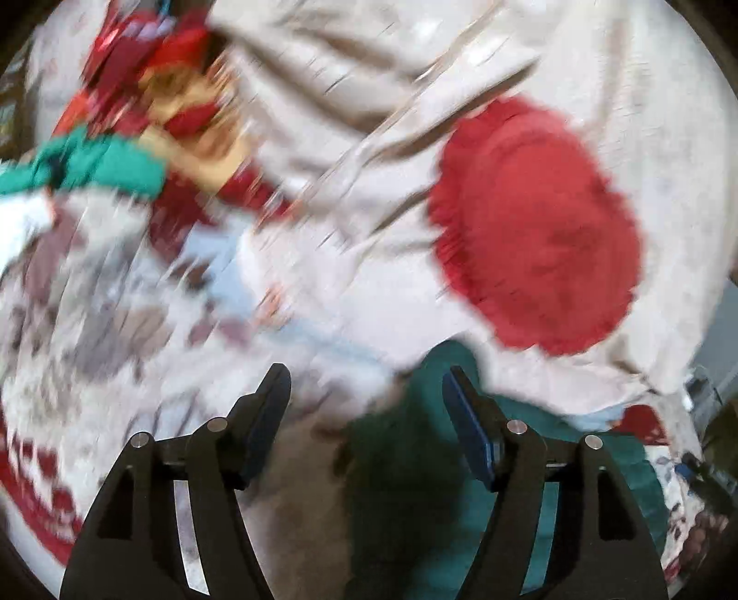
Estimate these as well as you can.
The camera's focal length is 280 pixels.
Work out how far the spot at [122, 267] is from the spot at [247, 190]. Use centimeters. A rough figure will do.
23cm

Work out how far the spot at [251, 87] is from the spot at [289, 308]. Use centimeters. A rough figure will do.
41cm

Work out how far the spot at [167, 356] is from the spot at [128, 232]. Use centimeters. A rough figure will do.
19cm

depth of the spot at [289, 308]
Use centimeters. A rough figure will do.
28cm

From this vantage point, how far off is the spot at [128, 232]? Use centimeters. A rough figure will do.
26cm

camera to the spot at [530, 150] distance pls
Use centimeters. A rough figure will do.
29cm

